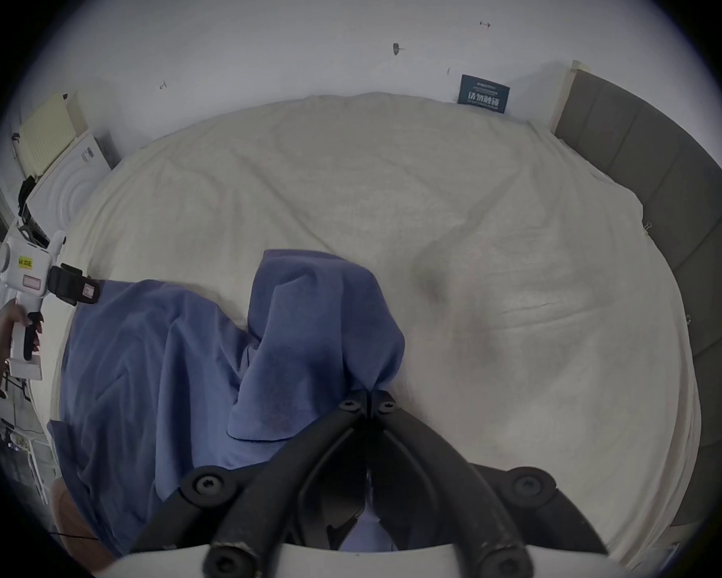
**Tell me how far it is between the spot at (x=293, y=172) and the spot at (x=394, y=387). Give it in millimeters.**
289 millimeters

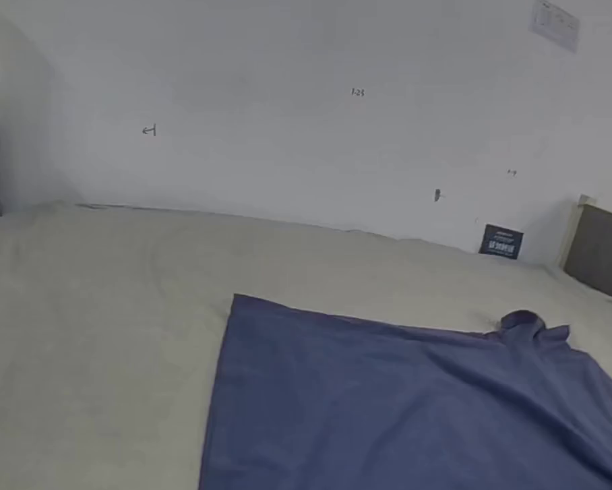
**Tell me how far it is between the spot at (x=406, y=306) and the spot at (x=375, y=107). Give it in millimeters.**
783 millimeters

